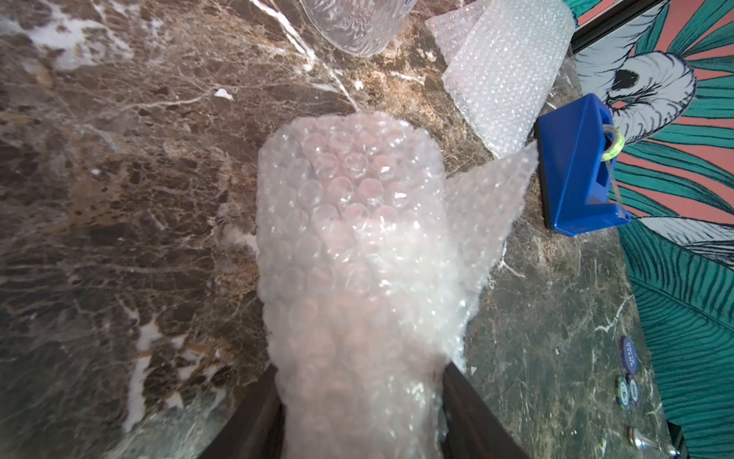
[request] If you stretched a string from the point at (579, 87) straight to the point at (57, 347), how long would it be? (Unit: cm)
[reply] approx. 74.7 cm
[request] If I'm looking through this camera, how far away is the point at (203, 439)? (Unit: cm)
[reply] approx. 11.7 cm
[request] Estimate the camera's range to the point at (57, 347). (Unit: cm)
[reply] approx. 9.9 cm
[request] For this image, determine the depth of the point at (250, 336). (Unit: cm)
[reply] approx. 13.4 cm
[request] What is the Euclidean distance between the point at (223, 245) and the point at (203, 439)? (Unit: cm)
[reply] approx. 8.4 cm
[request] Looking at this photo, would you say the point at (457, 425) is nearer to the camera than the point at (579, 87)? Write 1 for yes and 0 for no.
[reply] 1
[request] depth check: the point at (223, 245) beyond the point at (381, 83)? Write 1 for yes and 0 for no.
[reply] 0
